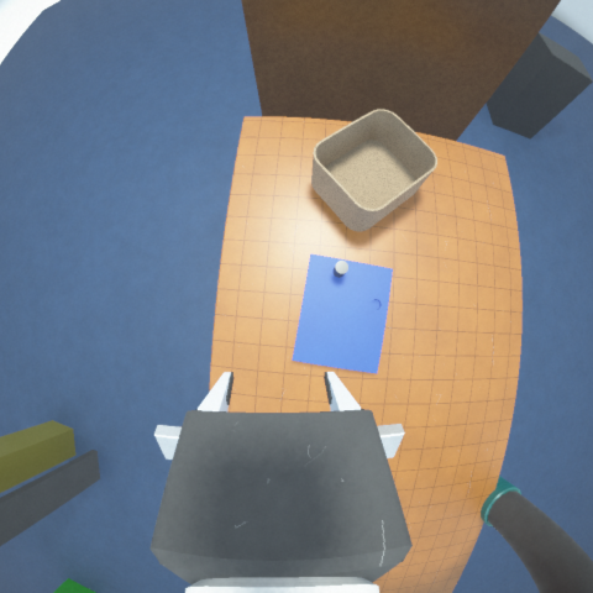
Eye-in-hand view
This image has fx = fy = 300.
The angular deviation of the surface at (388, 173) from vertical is 90°.
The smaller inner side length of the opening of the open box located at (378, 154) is 11.9 cm.
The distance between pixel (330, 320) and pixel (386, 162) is 27.7 cm.
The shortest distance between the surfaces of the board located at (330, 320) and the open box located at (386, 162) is 4.9 cm.
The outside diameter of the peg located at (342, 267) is 1.8 cm.
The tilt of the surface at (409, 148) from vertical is 0°.
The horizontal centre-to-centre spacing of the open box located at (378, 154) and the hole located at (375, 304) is 19.8 cm.
